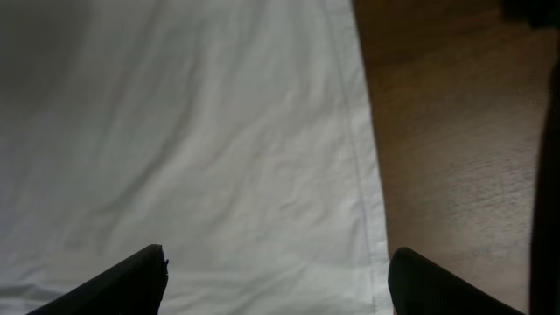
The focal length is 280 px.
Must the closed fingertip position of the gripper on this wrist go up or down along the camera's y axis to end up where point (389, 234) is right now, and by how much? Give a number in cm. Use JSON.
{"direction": "down", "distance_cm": 4.2}

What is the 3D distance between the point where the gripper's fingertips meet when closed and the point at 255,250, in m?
0.222

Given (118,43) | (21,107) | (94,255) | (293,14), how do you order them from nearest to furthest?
(293,14) < (118,43) < (21,107) < (94,255)

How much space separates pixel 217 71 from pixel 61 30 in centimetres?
16.6

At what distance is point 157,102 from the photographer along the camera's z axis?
0.927 ft

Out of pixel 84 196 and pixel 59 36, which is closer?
pixel 59 36

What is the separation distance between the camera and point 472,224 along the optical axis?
0.867ft

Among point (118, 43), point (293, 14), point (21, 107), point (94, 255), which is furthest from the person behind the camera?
point (94, 255)

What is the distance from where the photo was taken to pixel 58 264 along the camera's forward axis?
0.352 meters

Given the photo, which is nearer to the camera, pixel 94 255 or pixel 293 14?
pixel 293 14

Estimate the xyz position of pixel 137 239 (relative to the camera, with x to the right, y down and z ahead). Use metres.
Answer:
(-0.161, 0.095, 0.325)

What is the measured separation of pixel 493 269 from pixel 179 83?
35.3 cm

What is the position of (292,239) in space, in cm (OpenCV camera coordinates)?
(1.6, 8.6, 29.5)

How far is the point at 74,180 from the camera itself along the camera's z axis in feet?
1.047

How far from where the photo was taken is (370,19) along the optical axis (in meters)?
0.237

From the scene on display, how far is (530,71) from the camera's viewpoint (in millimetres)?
228

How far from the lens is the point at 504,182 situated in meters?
0.251

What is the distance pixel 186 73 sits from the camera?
27.1 cm

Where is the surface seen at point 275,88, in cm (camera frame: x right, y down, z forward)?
(-0.2, -6.2, 26.2)

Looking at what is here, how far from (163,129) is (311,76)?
157 mm

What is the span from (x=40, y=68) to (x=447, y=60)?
394 mm

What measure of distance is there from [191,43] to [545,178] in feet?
1.113

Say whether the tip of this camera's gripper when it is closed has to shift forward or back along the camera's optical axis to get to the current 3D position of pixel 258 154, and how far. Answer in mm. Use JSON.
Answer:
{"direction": "forward", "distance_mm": 184}

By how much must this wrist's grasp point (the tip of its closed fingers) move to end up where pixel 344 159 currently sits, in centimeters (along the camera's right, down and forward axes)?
(6.3, -3.2, 17.3)

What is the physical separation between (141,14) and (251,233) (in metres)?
0.240

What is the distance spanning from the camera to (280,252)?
0.987ft

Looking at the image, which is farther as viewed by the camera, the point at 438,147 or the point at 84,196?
the point at 84,196
